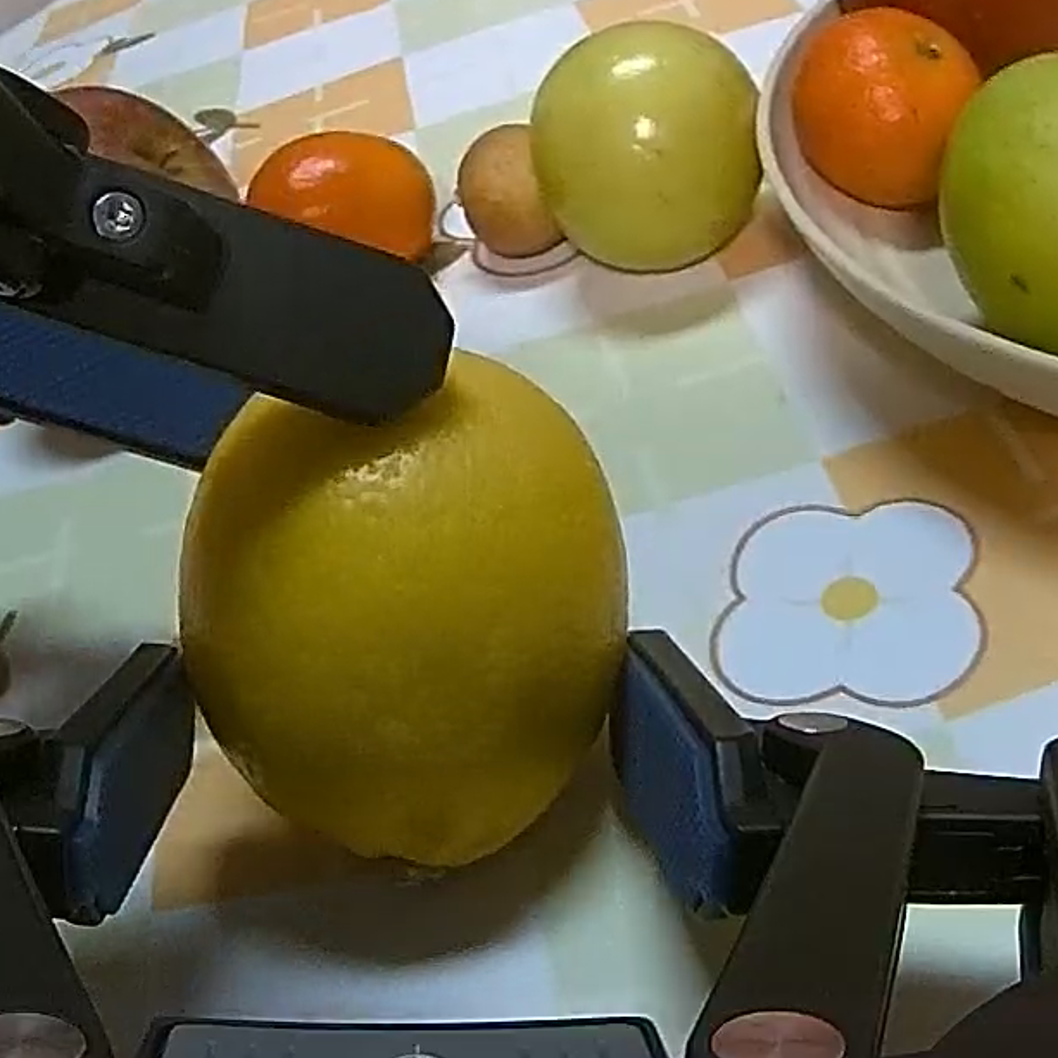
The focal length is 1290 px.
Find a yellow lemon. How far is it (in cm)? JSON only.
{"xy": [408, 596], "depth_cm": 11.9}
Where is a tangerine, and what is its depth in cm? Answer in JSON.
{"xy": [887, 81], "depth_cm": 21.1}
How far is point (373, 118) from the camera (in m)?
0.352
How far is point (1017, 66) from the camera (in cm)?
17.1
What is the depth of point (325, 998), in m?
0.148
